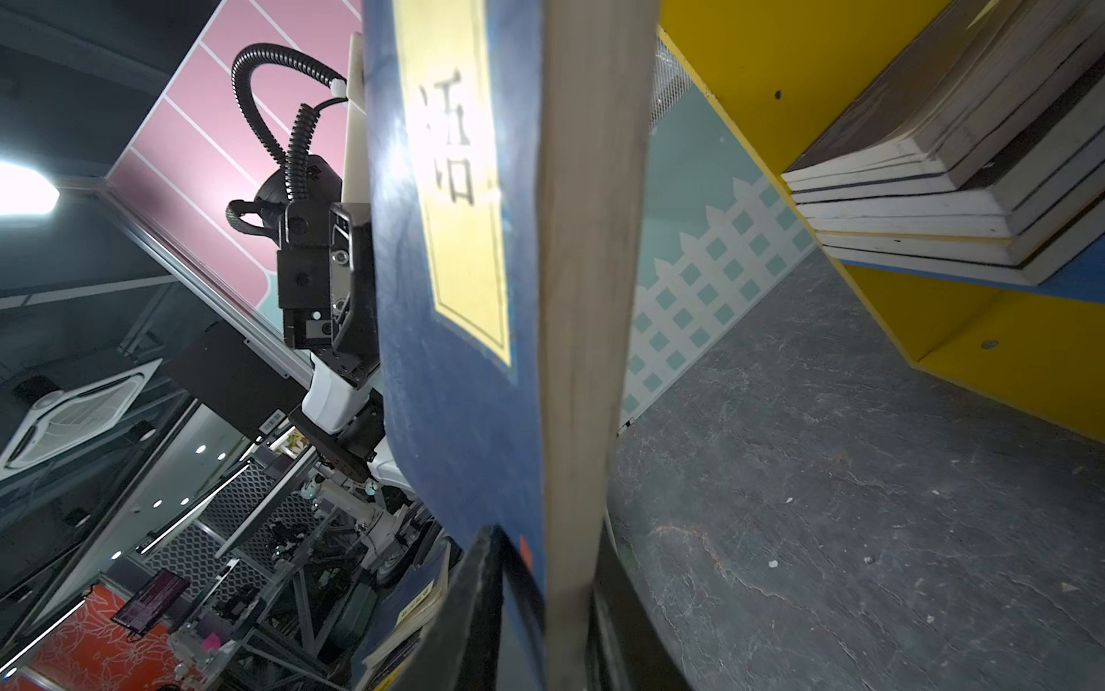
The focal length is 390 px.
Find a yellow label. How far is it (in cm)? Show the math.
Pixel: (427, 588)
Opposite edges: (396, 621), (433, 584)
Apparent size = √((433 - 396)² + (621 - 584)²) = 52 px
Physical size ≈ 9.9 cm
Depth = focal length · physical size / apparent size = 390 · 9.9 / 52 = 74.2 cm
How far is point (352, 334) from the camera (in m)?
0.165
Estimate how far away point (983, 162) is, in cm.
18.9
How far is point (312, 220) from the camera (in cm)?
18.2
